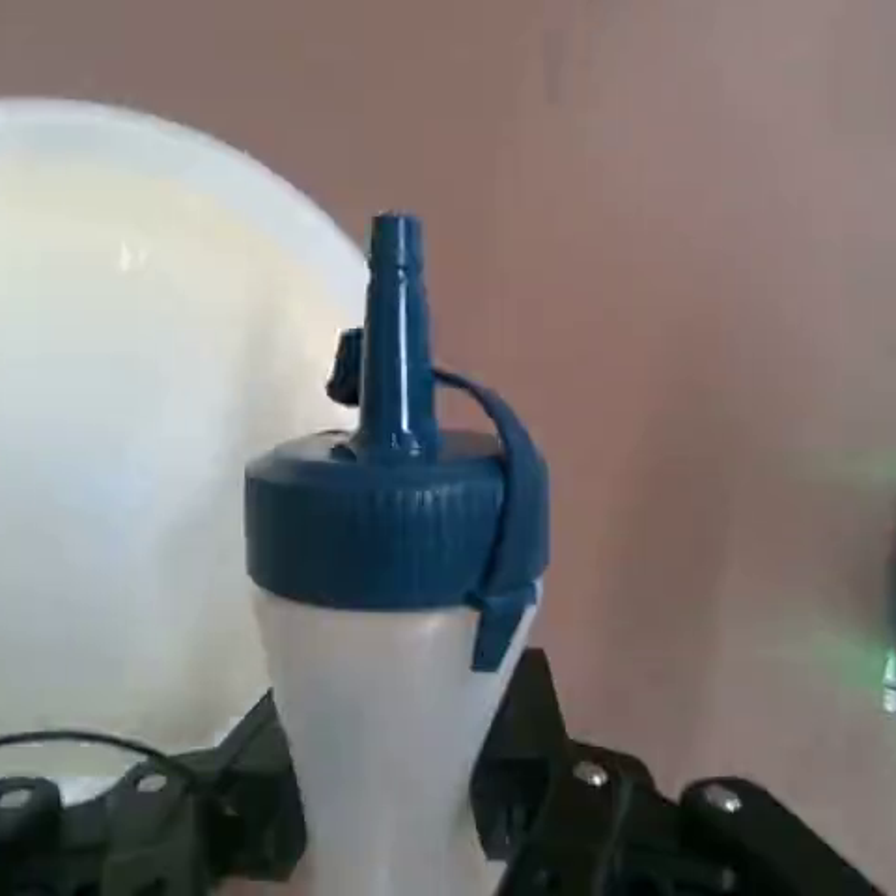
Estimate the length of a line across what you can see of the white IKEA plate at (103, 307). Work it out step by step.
Physical span: about 16.2 cm
Edge pixels: (111, 109), (111, 730)
Apparent span = 730 - 109 = 621 px
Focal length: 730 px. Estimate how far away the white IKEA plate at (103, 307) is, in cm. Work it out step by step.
Depth = focal length * physical span / apparent span = 730 * 16.2 / 621 = 19.0 cm
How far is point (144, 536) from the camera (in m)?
0.203
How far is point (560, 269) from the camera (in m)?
0.306
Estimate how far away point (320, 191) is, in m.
0.238
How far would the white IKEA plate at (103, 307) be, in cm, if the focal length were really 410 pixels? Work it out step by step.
Depth = focal length * physical span / apparent span = 410 * 16.2 / 621 = 10.7 cm
